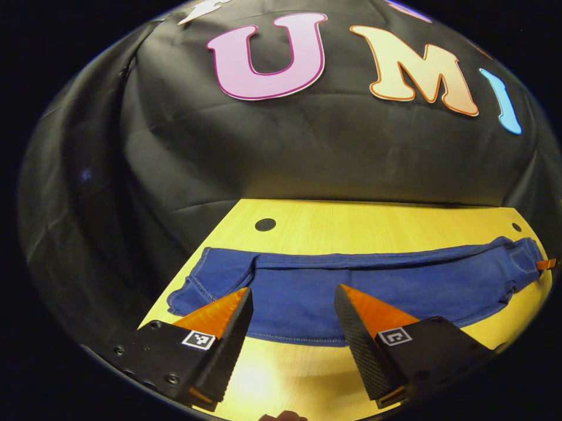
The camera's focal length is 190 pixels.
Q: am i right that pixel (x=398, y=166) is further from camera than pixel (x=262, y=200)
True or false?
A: False
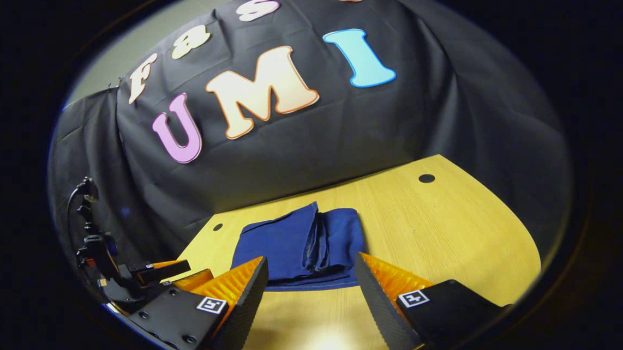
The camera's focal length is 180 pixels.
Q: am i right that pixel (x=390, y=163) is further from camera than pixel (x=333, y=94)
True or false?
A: True
